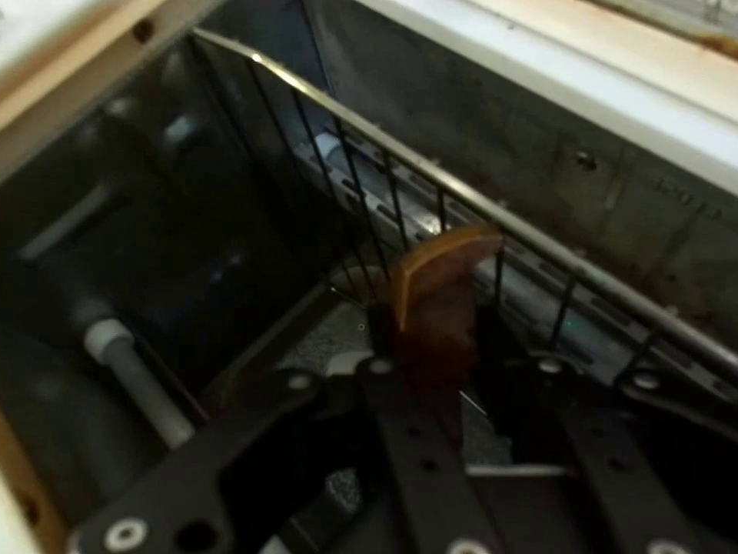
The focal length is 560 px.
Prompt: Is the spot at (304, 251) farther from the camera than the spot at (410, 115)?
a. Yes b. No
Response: a

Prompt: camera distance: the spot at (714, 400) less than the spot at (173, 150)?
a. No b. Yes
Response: b

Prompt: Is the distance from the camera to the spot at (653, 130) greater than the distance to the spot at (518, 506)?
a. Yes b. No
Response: a

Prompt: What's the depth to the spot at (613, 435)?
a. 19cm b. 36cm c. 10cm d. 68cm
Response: c

